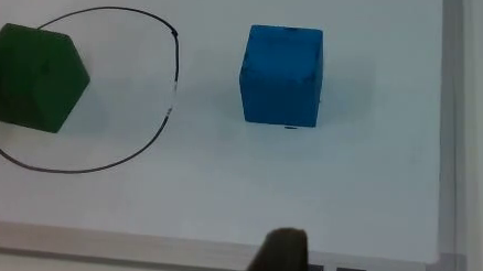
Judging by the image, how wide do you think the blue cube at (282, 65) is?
roughly 5.2 centimetres
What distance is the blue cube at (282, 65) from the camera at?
I'd estimate 43.2 centimetres.
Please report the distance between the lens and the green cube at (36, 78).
Estimated at 43.1 centimetres.
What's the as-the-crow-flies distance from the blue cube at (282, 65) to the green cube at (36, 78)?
Roughly 15.6 centimetres in a straight line.
